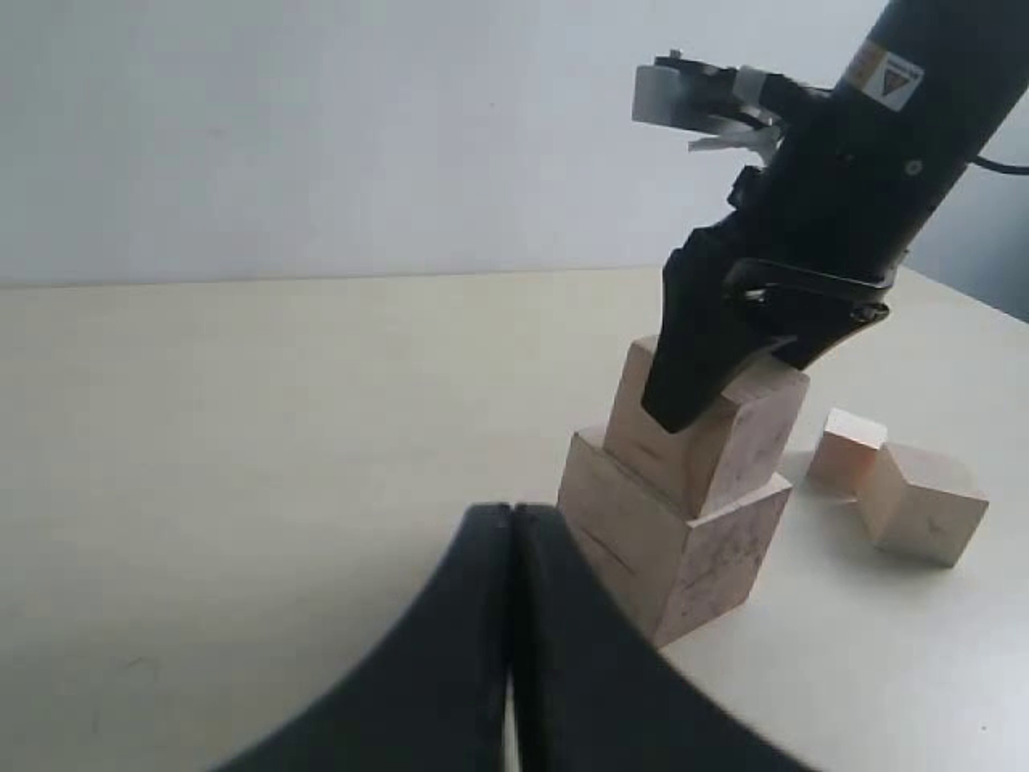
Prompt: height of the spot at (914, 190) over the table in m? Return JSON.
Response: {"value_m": 0.234}

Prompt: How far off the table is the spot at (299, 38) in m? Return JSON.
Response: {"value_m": 0.206}

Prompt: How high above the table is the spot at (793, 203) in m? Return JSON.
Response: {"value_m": 0.220}

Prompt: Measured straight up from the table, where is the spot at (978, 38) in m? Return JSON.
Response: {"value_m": 0.285}

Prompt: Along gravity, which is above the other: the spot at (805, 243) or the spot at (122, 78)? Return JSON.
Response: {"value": "spot at (805, 243)"}

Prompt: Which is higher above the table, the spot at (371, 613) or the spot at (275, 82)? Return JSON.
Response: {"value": "spot at (275, 82)"}

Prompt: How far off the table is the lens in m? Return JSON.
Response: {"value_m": 0.285}

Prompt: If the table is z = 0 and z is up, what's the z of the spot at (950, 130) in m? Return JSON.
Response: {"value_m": 0.256}

